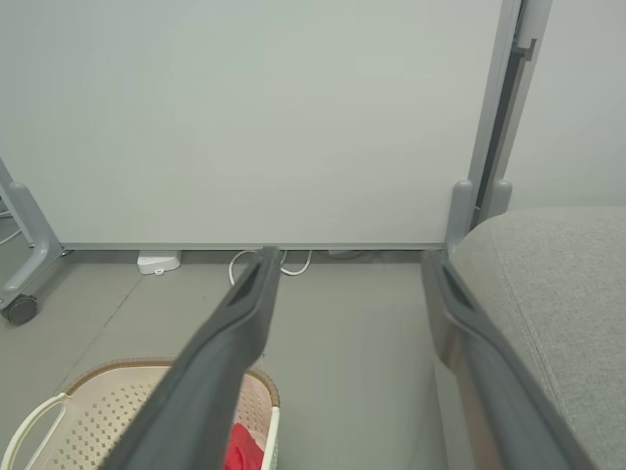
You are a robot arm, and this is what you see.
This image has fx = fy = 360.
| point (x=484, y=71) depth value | 0.574 meters |
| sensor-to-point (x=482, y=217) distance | 0.740 meters |
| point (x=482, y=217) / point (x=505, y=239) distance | 0.389 meters |
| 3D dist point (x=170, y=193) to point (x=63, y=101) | 0.241 meters |
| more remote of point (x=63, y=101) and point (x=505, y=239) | Point (x=63, y=101) |
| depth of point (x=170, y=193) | 0.788 meters |
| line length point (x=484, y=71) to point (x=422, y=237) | 0.359 meters |
